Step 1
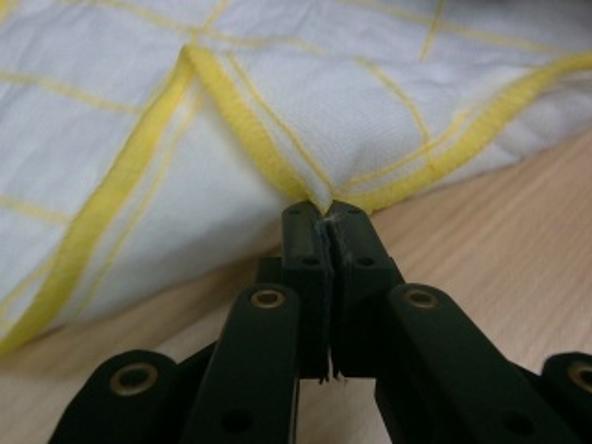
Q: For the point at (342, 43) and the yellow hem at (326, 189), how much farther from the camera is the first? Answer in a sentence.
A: Taking the yellow hem at (326, 189) as the reference, the point at (342, 43) is farther away by 5.7 cm.
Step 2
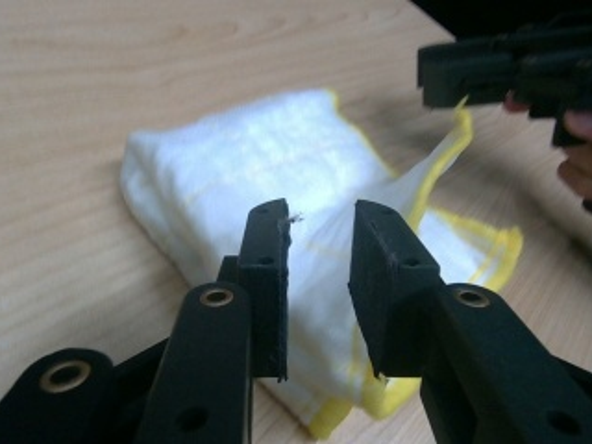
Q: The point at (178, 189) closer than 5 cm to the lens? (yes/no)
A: no
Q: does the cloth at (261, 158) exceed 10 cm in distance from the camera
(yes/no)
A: yes
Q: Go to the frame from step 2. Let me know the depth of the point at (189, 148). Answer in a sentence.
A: The distance between the lens and the point at (189, 148) is 14.5 cm.
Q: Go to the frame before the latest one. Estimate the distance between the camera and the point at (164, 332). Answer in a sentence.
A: Measured from the camera, the point at (164, 332) is 11.2 cm away.
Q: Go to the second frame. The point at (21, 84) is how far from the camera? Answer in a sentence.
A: The range from the camera to the point at (21, 84) is 17.6 cm.
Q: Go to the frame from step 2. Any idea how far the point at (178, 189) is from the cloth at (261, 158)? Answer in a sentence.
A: The actual distance between the point at (178, 189) and the cloth at (261, 158) is close to 4.6 cm.
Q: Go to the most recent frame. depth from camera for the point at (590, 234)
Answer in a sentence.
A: The point at (590, 234) appears at a camera distance of 29.5 cm.
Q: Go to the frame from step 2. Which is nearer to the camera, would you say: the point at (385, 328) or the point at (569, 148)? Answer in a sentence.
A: Weighing the point at (385, 328) against the point at (569, 148) for camera distance, the nearer is the point at (385, 328).
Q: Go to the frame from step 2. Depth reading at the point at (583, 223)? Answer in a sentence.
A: The depth of the point at (583, 223) is 30.2 cm.
